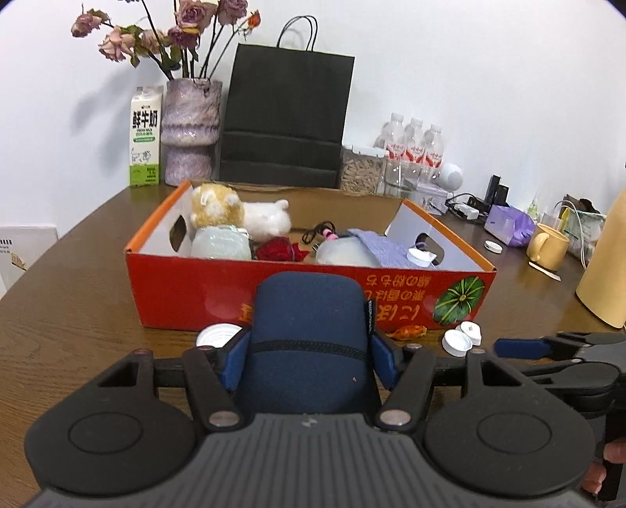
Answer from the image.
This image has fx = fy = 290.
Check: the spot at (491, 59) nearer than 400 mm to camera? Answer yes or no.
no
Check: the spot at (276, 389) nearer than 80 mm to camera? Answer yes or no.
no
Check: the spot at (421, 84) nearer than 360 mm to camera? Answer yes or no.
no
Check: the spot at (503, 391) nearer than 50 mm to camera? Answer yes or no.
no
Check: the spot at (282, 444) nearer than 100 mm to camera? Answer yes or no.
yes
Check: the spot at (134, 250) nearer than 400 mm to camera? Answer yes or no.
yes
